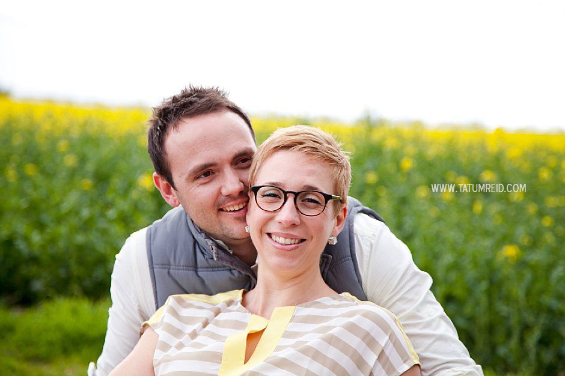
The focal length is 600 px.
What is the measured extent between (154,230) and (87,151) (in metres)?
4.51

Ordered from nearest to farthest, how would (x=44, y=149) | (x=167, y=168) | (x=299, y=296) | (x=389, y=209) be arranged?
1. (x=299, y=296)
2. (x=167, y=168)
3. (x=389, y=209)
4. (x=44, y=149)

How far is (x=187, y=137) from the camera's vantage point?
2.32m

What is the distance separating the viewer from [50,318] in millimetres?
4406

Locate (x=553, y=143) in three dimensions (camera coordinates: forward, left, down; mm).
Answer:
(6336, -2839, -463)

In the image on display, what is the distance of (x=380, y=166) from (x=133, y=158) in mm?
2560

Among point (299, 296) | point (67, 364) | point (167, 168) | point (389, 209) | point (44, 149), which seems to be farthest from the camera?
point (44, 149)

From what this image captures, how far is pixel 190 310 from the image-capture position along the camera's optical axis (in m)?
2.16

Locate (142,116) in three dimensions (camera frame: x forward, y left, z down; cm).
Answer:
(877, 203, -104)

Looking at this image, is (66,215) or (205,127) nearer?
(205,127)

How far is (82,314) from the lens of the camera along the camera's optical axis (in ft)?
14.5

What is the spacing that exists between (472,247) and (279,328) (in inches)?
96.2

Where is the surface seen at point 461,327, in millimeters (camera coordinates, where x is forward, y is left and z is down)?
(3930, -1163, 909)

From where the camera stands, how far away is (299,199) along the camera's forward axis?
77.2 inches

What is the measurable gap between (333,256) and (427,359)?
0.49 metres

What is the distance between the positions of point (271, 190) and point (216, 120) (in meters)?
0.48

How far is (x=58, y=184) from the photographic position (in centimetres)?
571

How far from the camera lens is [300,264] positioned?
2.00m

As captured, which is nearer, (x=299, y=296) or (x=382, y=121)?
(x=299, y=296)

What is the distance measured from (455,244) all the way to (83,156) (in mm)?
4302

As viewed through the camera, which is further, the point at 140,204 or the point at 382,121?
the point at 382,121

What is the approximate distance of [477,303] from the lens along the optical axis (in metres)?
3.87

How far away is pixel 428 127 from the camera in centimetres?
814
